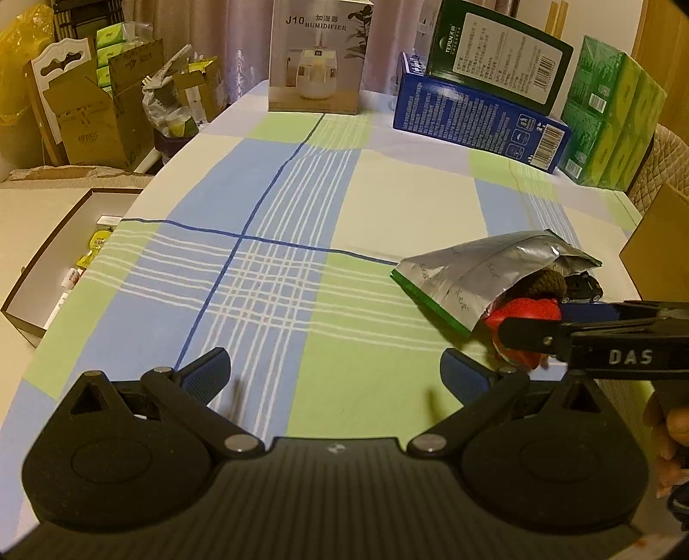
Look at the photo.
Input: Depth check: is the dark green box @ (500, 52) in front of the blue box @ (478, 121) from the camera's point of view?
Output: yep
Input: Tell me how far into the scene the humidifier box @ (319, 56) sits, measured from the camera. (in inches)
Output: 14.7 in
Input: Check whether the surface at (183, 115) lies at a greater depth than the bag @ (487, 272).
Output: yep
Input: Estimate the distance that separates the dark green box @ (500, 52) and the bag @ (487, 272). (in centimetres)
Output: 33.8 cm
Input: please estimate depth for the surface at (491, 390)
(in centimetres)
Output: 8.0 cm
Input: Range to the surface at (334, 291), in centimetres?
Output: 22.8 cm
